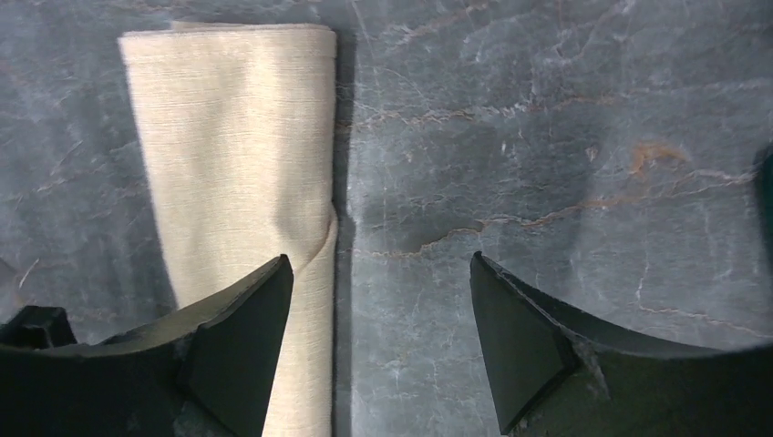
does the gripper need to shift right to line up with the cloth at 231,84
Return JSON. -> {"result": false}
How far ahead of the fingertips is the cloth at 231,84, measured along the gripper's pointing direction? Measure in centimeters. Return JSON. -> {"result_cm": 6.0}
